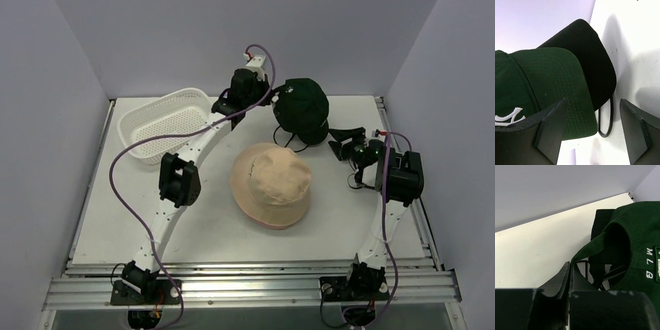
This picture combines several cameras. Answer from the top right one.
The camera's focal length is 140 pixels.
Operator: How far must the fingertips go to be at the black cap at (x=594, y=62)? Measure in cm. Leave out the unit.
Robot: 5.6
